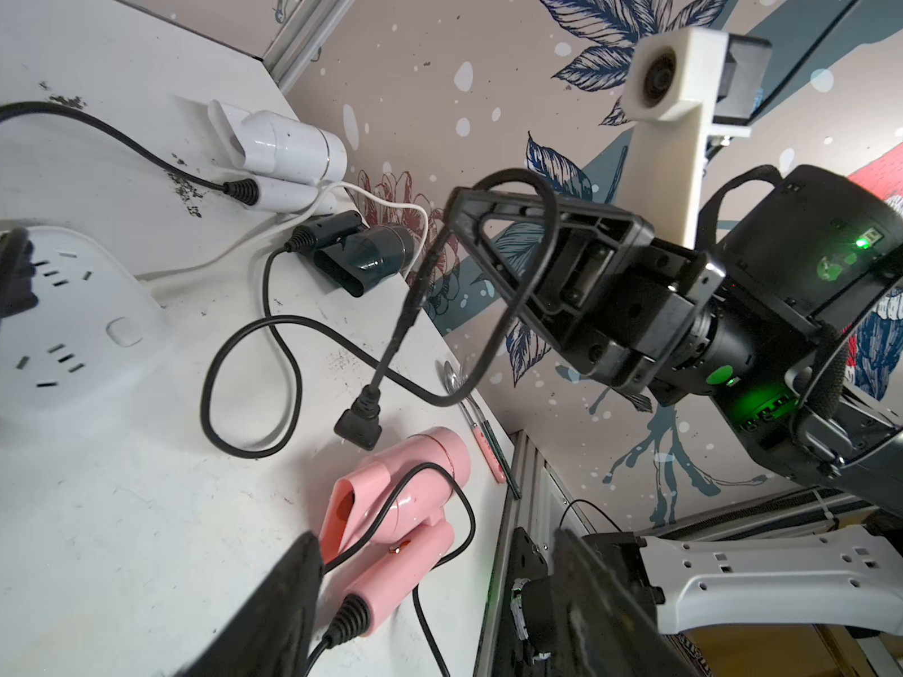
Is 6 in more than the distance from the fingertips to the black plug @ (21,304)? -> No.
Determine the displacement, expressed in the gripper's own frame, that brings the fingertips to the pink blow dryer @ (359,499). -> Left 2.0 in / down 5.1 in / forward 4.9 in.
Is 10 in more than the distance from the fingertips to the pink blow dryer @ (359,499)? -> Yes.
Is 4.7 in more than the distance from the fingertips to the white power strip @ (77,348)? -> No.
